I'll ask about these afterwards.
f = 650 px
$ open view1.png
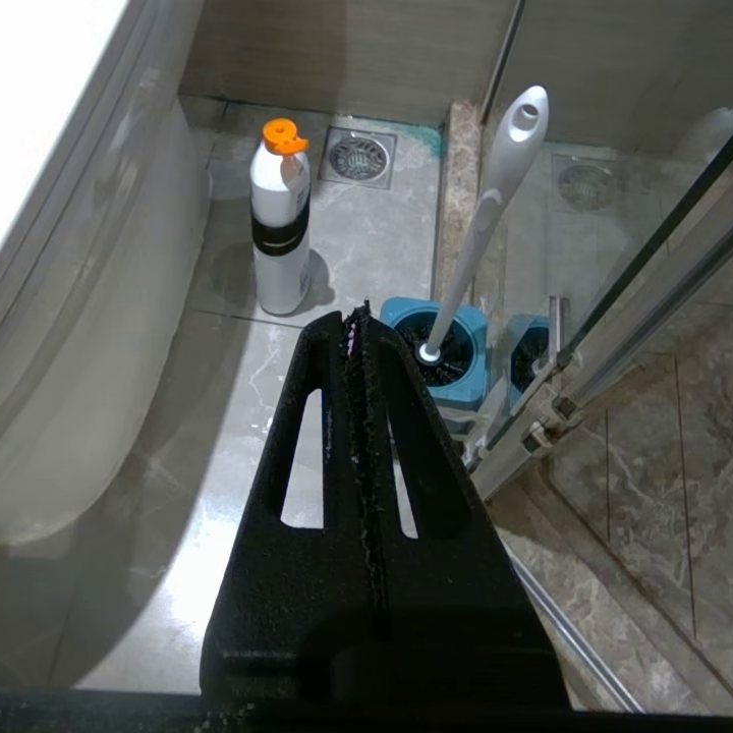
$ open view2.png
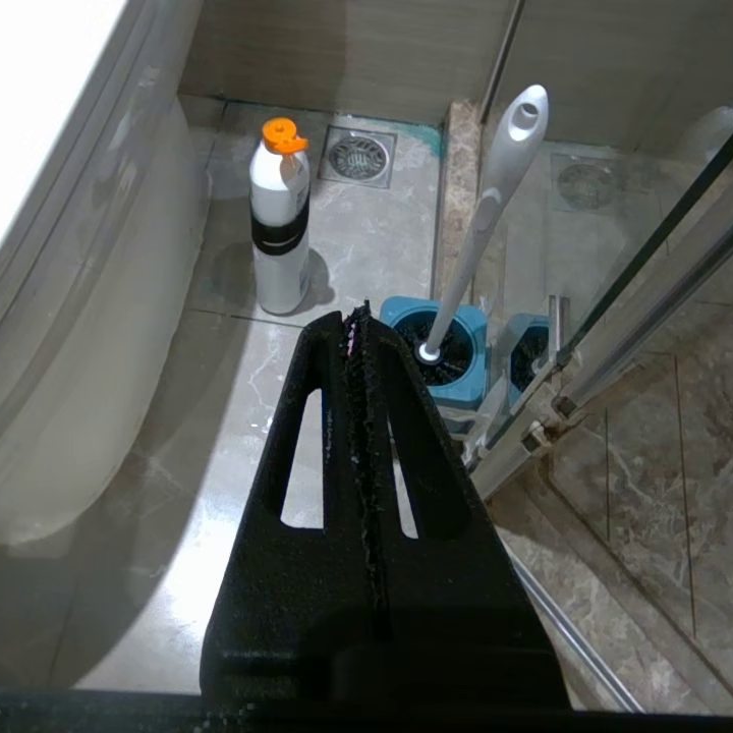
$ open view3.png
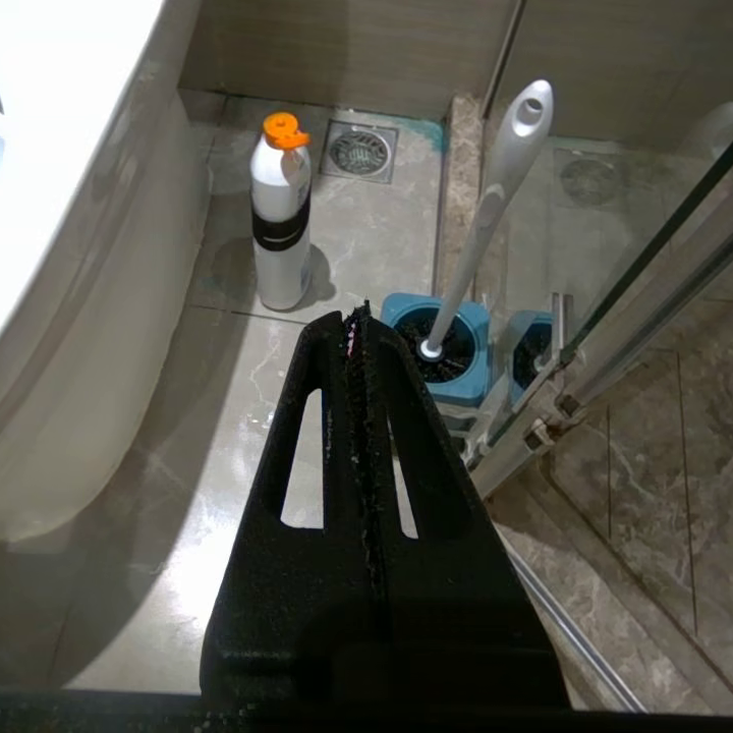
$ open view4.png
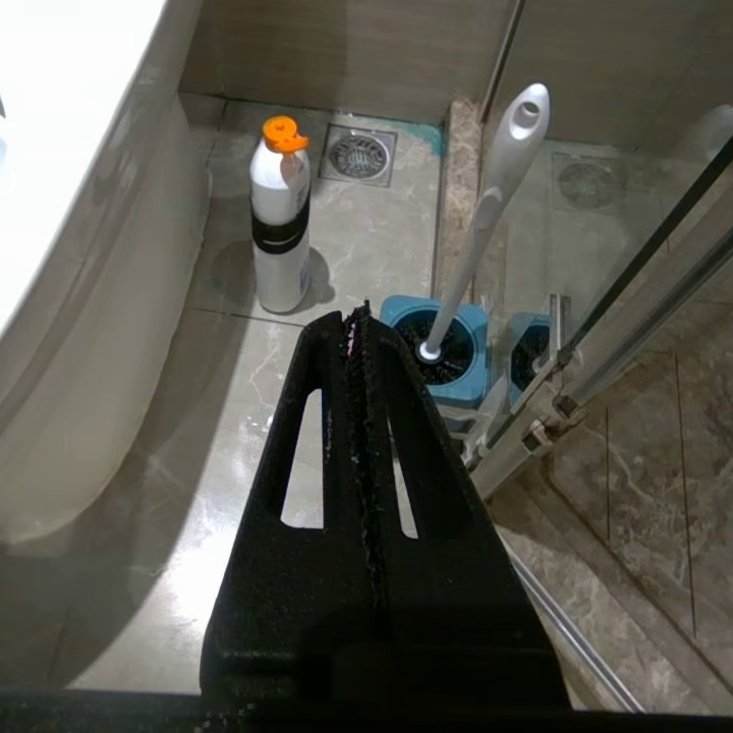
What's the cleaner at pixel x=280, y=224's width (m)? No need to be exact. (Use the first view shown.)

0.06

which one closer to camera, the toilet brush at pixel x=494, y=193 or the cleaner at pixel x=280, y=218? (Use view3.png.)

toilet brush

